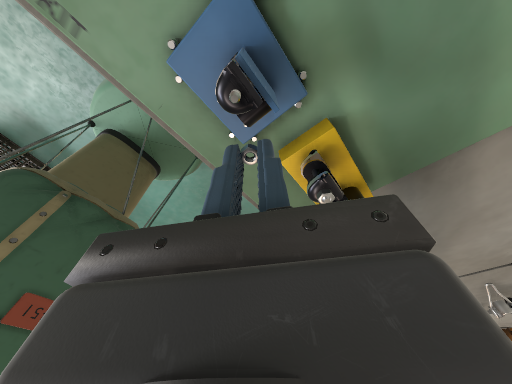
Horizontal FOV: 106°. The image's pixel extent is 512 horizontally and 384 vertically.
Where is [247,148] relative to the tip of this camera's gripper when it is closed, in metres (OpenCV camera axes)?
(-0.002, -0.002, -0.009)

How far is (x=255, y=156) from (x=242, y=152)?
10 millimetres

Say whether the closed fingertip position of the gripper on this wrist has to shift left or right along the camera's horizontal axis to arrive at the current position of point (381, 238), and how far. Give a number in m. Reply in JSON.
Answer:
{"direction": "right", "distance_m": 0.039}

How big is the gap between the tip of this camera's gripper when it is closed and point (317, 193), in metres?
0.08

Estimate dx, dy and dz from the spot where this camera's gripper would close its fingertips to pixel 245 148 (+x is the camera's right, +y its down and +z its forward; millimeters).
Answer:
(-3, -2, -8)

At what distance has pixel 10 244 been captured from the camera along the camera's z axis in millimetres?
302

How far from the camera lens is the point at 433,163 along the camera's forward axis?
0.29 meters

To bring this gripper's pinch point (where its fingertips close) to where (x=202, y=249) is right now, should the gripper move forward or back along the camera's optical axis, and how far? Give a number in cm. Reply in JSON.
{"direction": "back", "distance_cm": 8.9}

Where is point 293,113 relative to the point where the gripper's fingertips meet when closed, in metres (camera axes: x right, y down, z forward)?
(0.048, -0.061, 0.074)

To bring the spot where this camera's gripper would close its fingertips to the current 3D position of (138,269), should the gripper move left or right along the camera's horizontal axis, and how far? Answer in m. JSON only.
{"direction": "left", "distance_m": 0.032}

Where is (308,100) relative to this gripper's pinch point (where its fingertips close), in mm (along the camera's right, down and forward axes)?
(63, -72, 65)

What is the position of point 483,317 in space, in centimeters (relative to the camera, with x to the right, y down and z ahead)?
(4.3, 2.4, 3.6)

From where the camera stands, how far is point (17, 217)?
322mm

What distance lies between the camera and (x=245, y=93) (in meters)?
0.14

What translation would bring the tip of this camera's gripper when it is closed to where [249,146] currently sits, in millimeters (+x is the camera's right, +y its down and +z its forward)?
(0, -3, -8)

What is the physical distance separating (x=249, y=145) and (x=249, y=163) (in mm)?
14

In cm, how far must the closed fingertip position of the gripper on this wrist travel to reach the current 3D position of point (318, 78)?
12.4

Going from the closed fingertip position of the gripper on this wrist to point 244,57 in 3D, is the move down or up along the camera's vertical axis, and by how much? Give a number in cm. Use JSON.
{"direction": "up", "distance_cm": 6.9}

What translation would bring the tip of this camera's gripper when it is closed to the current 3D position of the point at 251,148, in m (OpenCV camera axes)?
(0.001, -0.002, -0.009)
